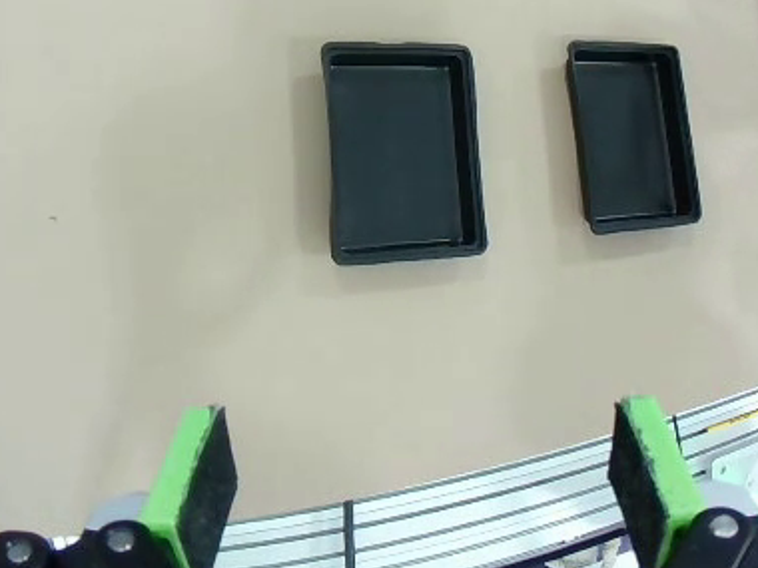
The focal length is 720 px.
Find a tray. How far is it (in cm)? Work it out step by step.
Pixel: (401, 98)
Edges: (398, 45), (409, 260)
Size in pixels = sqrt((409 - 398)**2 + (260 - 45)**2) = 215 px
Real size ~ 18.9 cm
Depth = focal length * real size / size in pixels = 720 * 18.9 / 215 = 63.3 cm
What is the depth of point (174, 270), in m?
0.57
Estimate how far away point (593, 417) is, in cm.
68.5
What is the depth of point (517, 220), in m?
0.68
